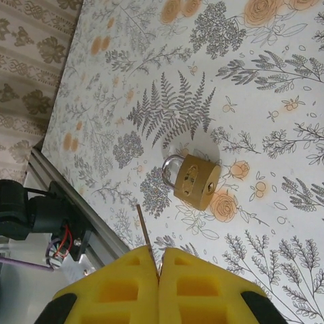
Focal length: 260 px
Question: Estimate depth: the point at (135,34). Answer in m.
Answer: 0.420 m

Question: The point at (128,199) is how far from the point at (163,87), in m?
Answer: 0.158 m

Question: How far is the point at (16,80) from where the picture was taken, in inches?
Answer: 25.7 in

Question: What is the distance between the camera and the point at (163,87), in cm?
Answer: 34.8 cm

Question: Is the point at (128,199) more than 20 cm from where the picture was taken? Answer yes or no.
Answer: yes

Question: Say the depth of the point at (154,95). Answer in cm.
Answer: 35.8 cm

